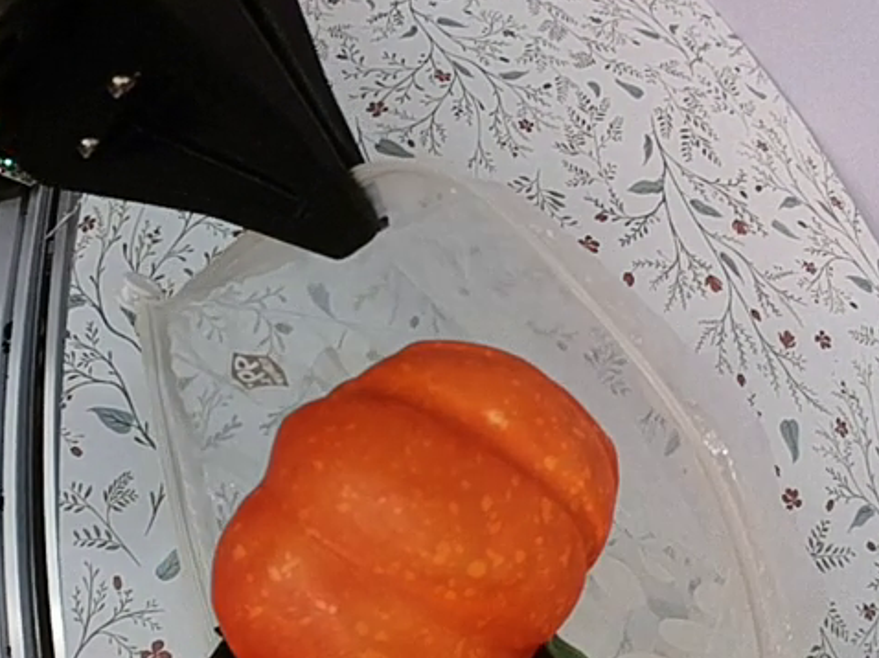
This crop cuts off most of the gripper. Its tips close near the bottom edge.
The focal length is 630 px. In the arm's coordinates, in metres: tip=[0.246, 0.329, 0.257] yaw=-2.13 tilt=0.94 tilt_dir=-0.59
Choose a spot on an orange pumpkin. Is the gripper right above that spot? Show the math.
Orange pumpkin: pixel (416, 541)
Spot straight below the gripper: (380, 655)
Error right in the picture ≈ 0.003 m
Error up in the picture ≈ 0.014 m
Picture right, in the arm's axes = (cos(yaw), sin(yaw)) = (cos(-2.13), sin(-2.13)) = (-0.531, -0.848)
Picture up, in the arm's axes = (-sin(yaw), cos(yaw)) = (0.848, -0.531)
Move = error right × picture right + error up × picture up = 0.003 × (-0.531, -0.848) + 0.014 × (0.848, -0.531) = (0.010, -0.010) m
New position = tip + move = (0.246, 0.329) + (0.010, -0.010) = (0.256, 0.319) m
Length of the move = √(0.010² + (-0.010)²) = 0.014 m
Lined up (within 0.02 m)? 0.014 < 0.02, so yes
